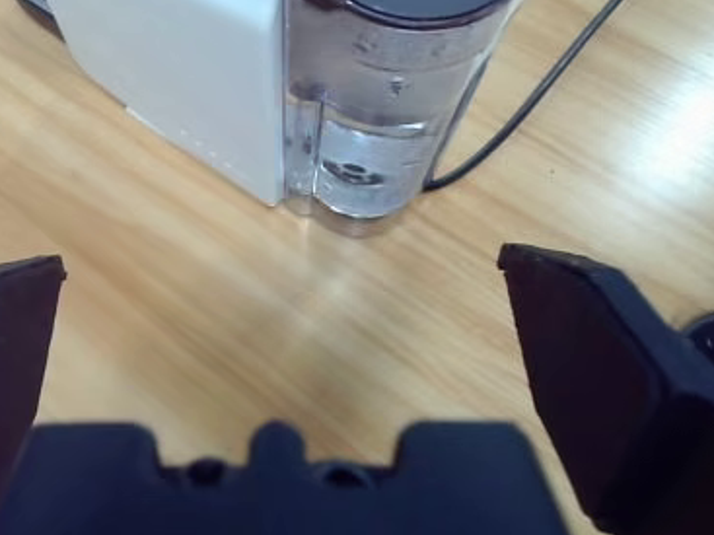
Work out how far pixel (666, 347) is from the camera's viewpoint. (Unit: cm) A rough figure will do. -> 9
Kindly provide the distance between pixel (353, 121) and pixel (666, 347). (Unit: cm) A rough figure will do. -> 19
Distance of pixel (353, 121) from the lens, in cm? A rough figure will do. -> 26
What's the distance to pixel (255, 253) from the camera position, in cm? A rough figure will do. -> 34
